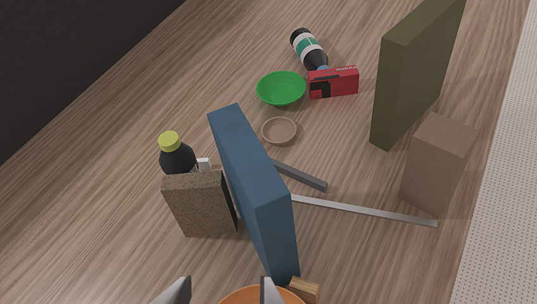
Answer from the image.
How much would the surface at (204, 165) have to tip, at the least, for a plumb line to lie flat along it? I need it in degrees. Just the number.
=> 0
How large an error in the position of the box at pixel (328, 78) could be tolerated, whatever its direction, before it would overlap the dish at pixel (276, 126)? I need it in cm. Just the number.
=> 7.3
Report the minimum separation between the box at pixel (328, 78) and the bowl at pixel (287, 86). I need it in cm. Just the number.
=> 0.6
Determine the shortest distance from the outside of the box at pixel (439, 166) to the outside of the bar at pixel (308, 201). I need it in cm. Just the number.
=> 0.5
